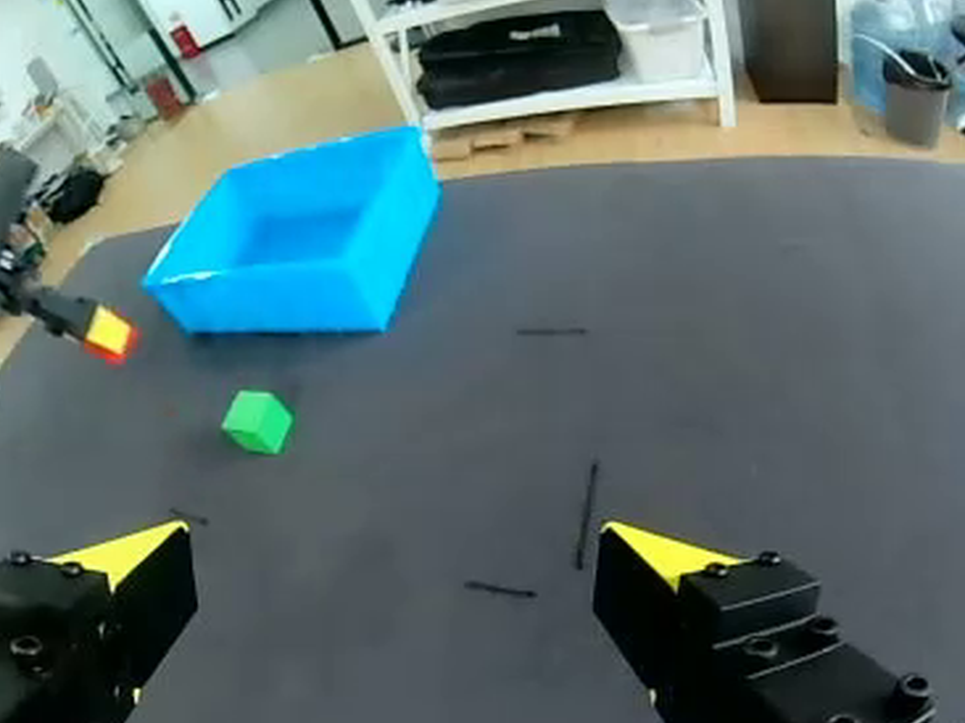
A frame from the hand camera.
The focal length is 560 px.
Would you say the green cube seen at (254, 418) is wider than 7cm? Yes or no? no
From the camera, how far is the green cube seen at (254, 418)? I need it in centimeters. 35.6cm
